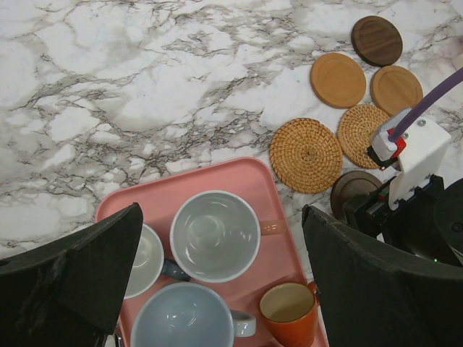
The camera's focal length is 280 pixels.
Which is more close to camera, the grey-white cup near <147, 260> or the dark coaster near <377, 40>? The grey-white cup
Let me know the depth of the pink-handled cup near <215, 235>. 31 cm
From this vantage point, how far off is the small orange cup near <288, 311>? 32 cm
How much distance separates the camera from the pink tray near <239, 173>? 37 cm
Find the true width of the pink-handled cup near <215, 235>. 8 cm
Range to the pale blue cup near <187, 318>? 30 cm
